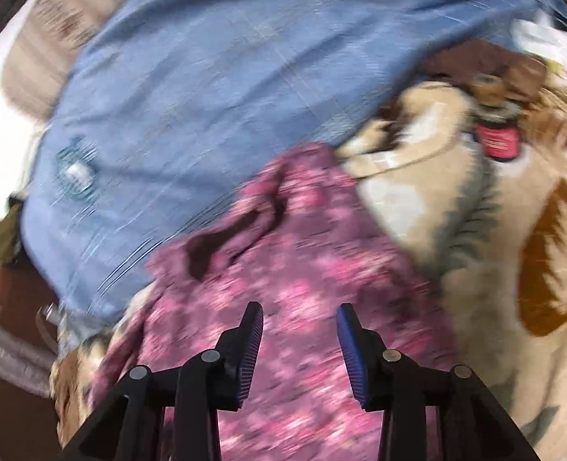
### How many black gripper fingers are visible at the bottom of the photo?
There are two black gripper fingers.

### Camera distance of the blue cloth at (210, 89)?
26.0 cm

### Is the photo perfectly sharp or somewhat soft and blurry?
Somewhat soft and blurry

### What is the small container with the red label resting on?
It is resting on a beige fabric with a leaf pattern.

